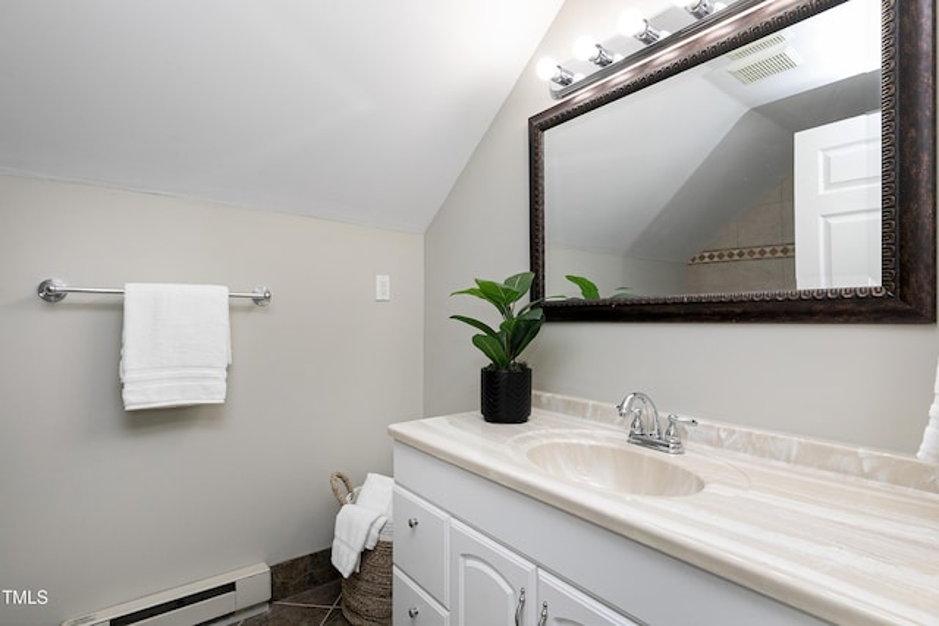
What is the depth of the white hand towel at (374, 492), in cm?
168.8
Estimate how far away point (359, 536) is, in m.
1.521
